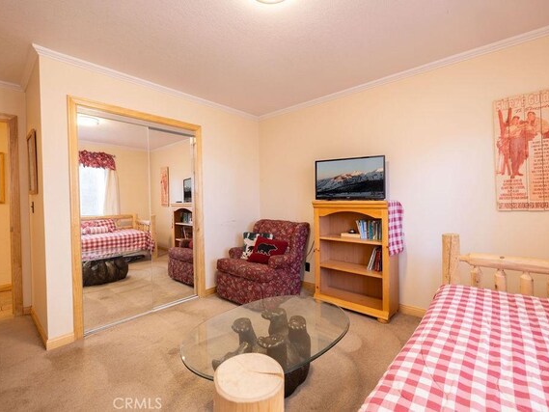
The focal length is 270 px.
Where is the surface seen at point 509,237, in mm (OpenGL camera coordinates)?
(1965, -265, -2242)

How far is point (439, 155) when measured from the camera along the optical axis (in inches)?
101

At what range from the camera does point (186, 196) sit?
11.1ft

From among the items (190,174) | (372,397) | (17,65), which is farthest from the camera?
(190,174)

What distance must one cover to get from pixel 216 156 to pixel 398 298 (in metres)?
2.74

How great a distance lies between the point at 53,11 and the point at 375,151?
9.65ft

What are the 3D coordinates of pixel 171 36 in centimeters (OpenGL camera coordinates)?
(-80, 131, -208)

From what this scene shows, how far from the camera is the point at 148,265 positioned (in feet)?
10.3

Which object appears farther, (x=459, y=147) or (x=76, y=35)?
(x=459, y=147)

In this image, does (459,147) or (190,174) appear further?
(190,174)

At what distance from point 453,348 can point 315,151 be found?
2815 millimetres

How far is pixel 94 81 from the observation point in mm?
2500

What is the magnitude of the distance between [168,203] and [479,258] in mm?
3046

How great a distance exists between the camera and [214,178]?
3.55m

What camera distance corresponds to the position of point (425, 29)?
2037 millimetres

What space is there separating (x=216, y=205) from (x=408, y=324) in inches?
101

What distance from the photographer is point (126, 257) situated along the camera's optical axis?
3045 mm

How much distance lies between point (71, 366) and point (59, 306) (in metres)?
0.55

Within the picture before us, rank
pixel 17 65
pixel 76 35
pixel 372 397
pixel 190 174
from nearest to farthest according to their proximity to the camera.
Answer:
pixel 372 397, pixel 76 35, pixel 17 65, pixel 190 174

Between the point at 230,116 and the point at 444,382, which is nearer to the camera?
the point at 444,382

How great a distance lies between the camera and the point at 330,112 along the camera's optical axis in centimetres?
335

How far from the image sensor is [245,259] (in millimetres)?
3409

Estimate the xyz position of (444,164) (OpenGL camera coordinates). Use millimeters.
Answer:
(1606, 393, -2541)
